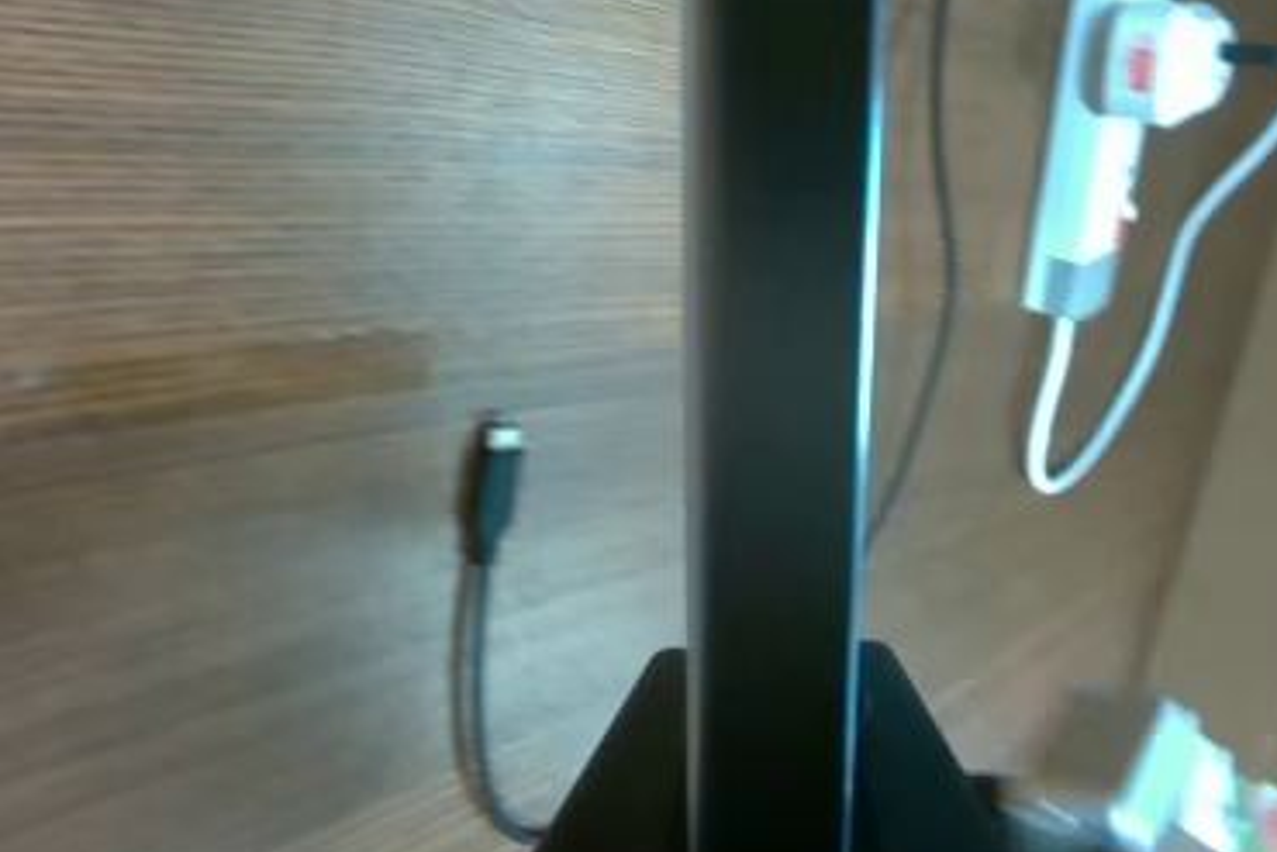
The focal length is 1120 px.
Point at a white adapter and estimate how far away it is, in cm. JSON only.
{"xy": [1140, 77], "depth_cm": 45.8}
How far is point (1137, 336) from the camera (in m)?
0.679
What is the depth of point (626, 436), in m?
0.342
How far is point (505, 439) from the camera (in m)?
0.299
